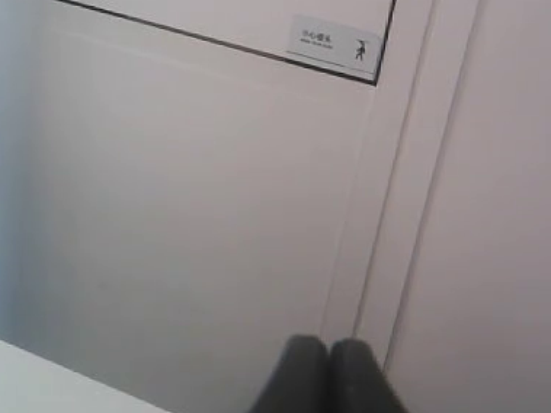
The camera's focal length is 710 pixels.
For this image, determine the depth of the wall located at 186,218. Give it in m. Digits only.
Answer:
1.142
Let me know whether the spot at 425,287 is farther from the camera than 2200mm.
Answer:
No.
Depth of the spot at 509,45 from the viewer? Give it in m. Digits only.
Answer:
0.876
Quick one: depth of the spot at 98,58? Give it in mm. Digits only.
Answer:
1140
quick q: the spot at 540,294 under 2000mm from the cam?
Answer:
Yes.
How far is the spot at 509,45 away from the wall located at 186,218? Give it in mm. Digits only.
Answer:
552
